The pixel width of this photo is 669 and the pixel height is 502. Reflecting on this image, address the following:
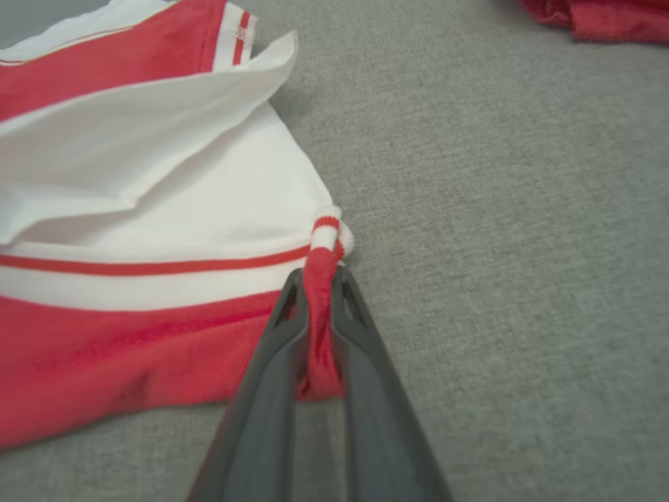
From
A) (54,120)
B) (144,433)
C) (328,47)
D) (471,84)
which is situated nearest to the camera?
(144,433)

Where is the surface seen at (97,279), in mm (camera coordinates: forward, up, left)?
(102, -9, 74)

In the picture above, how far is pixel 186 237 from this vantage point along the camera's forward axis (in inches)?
4.27

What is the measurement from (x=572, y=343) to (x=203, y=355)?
96 mm

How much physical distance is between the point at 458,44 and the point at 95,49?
0.175m

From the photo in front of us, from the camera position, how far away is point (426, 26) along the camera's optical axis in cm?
16.8

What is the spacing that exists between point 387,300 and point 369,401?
0.129 feet

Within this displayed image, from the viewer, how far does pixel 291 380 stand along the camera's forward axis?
0.224 ft

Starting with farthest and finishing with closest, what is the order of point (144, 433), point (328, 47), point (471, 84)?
point (328, 47)
point (471, 84)
point (144, 433)

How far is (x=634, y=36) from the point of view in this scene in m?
0.147

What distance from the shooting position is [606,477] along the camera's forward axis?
7.8 cm

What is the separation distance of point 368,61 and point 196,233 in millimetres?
111

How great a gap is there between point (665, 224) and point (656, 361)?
0.043 metres

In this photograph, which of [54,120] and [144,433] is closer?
[144,433]

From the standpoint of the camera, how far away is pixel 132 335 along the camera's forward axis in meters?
0.095

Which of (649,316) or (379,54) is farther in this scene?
(379,54)

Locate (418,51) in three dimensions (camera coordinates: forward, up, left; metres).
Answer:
(0.156, 0.089, -0.037)

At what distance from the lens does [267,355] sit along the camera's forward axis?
7.1cm

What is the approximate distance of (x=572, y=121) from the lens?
0.127 metres

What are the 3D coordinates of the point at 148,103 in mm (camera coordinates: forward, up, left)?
(117, 53, 66)

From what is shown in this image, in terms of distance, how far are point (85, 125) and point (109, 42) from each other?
0.272 ft

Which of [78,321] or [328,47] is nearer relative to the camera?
[78,321]

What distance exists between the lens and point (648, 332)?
0.299ft
